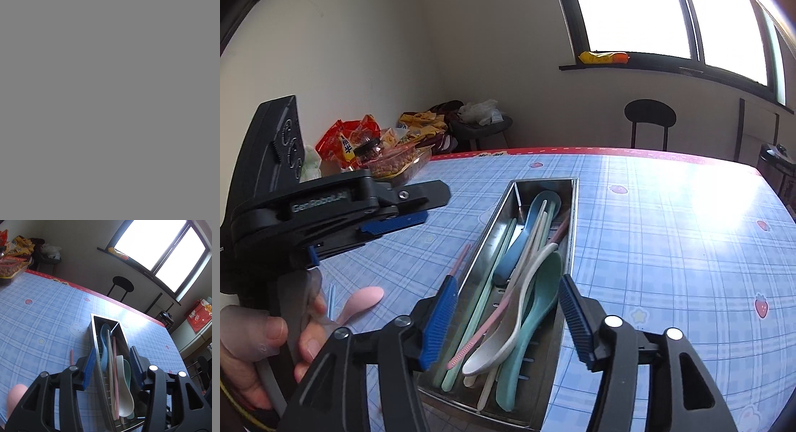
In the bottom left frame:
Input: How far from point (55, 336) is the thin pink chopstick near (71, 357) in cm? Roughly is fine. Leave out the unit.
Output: 6
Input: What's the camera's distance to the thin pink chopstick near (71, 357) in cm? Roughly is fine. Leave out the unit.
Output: 20
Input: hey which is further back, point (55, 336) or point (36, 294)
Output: point (36, 294)
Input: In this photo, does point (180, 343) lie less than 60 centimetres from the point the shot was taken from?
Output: Nope.
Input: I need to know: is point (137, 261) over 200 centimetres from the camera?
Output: Nope.
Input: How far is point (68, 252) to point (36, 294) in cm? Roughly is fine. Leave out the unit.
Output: 90
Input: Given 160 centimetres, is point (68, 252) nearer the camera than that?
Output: Yep.
